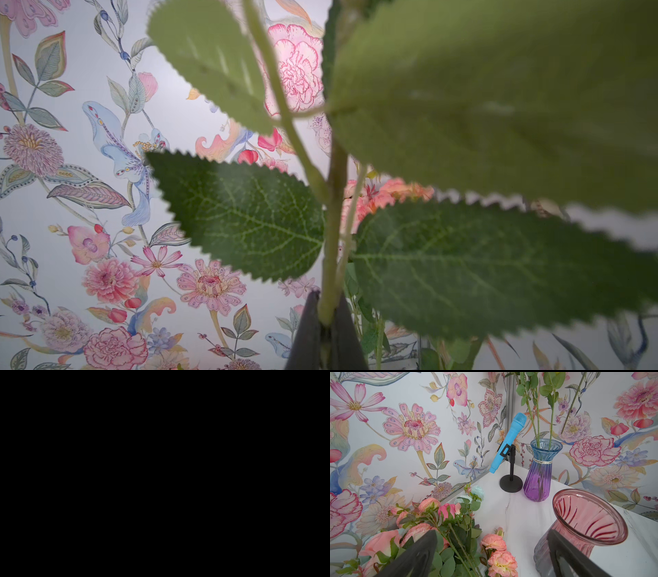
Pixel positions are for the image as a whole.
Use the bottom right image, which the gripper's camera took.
The z-distance from the camera to the toy blue microphone at (509, 443) is 43 cm.
The depth of point (497, 392) is 56 cm.
Point (518, 562) lies at roughly 32 cm from the camera.
In the depth comparison of point (571, 499) and point (506, 468), the closer one is point (571, 499).
